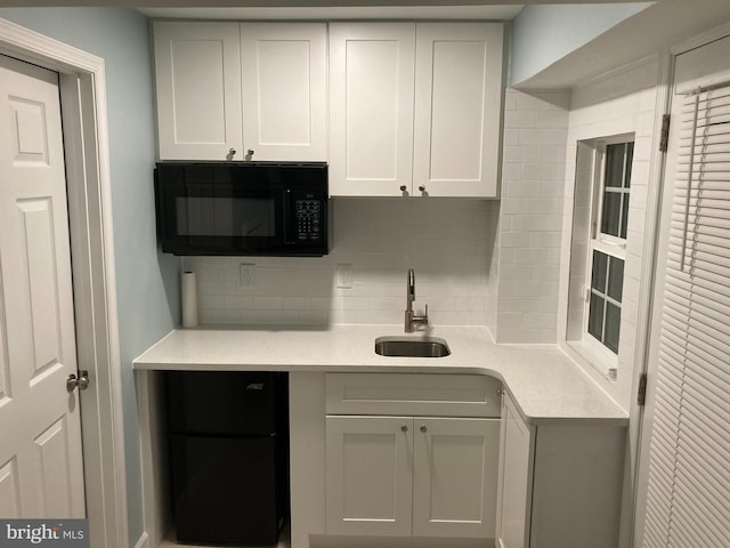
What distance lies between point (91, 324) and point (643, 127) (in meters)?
2.01

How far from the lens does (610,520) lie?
210cm

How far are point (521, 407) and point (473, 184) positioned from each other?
107 cm

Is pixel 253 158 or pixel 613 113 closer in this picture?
pixel 613 113

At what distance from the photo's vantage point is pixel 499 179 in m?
2.73

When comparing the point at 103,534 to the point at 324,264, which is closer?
the point at 103,534

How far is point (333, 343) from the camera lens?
9.25 ft

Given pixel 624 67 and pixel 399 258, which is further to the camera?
pixel 399 258

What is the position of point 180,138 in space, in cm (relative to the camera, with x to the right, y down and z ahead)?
(-82, -60, 269)

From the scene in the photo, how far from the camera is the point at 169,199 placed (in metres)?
2.66

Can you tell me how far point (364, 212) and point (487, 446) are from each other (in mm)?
1270

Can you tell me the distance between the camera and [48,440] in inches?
79.9

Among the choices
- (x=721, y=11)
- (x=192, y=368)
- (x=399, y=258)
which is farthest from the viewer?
(x=399, y=258)

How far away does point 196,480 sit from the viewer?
2.66 m

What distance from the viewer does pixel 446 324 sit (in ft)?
10.3

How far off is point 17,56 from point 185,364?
1.28 m

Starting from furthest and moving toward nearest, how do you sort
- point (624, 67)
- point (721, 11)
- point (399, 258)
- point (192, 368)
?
point (399, 258), point (192, 368), point (624, 67), point (721, 11)

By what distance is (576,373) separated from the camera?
2.44 m

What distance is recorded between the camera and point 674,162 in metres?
1.73

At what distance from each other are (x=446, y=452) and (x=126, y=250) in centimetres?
157

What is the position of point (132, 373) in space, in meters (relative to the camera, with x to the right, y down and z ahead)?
(-0.95, 0.41, 2.47)

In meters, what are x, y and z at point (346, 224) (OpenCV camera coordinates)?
(-0.10, -0.25, 3.07)

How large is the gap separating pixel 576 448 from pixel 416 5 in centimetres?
165
